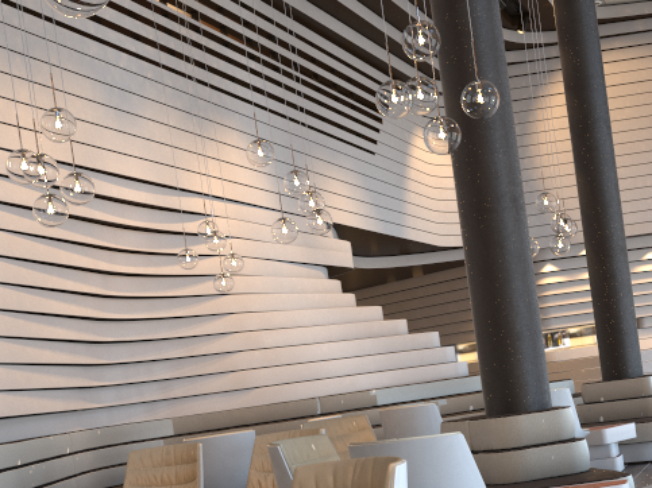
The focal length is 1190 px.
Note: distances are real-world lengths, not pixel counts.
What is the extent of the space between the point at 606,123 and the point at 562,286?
852 cm

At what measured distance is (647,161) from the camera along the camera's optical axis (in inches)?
726

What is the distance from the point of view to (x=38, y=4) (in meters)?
9.15

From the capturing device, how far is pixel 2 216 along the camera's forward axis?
8.34 m

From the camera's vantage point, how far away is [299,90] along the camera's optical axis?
1376 cm

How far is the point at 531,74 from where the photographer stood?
18832 millimetres

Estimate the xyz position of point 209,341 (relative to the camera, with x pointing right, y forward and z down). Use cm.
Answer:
(-107, 1114, 91)

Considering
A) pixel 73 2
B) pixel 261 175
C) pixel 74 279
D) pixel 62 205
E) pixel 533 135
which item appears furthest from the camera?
pixel 533 135

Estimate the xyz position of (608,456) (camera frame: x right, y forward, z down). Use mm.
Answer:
(2253, 9262, 1685)

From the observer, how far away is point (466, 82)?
6587 mm

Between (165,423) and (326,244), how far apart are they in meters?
3.53

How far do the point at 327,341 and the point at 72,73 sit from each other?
3946 millimetres

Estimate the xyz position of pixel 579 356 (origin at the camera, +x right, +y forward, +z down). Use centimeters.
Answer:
(417, 1928, 183)

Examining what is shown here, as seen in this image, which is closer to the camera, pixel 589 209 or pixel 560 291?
pixel 589 209

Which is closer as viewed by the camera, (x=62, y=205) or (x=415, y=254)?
(x=62, y=205)

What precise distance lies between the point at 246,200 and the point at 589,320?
9053mm

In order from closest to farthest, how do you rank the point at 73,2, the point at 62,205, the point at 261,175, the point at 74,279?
the point at 73,2
the point at 62,205
the point at 74,279
the point at 261,175

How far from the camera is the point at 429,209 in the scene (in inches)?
708

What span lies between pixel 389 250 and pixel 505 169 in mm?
11251

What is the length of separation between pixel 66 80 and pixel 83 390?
2557 millimetres

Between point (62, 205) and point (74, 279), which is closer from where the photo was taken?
point (62, 205)

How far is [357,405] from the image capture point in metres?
11.6

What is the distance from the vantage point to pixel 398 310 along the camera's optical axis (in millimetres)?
21458
